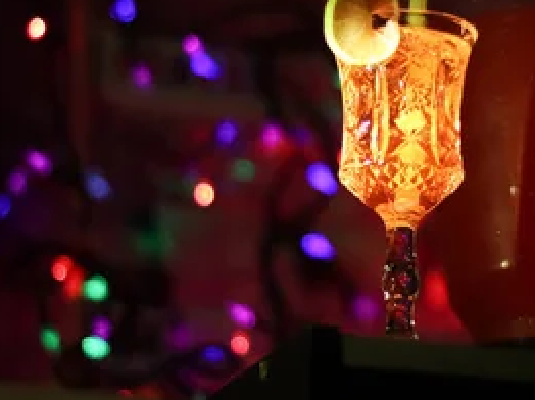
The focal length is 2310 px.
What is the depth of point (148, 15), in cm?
139.5
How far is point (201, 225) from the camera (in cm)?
137.4
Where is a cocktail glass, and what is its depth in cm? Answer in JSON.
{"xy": [407, 141], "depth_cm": 119.7}
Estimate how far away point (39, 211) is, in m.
1.325
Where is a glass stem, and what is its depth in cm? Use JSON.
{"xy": [401, 282], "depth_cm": 117.3}
